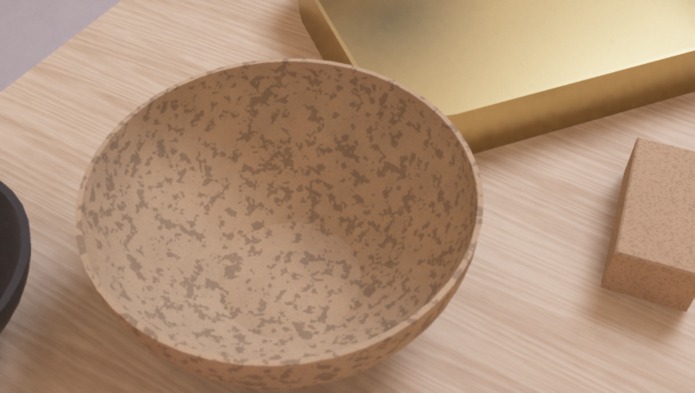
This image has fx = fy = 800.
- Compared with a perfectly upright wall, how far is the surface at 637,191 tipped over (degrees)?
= 90
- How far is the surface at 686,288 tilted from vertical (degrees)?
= 0
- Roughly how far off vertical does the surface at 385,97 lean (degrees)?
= 8
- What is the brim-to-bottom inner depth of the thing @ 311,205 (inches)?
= 2.1
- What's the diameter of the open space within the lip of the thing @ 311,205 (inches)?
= 5.2
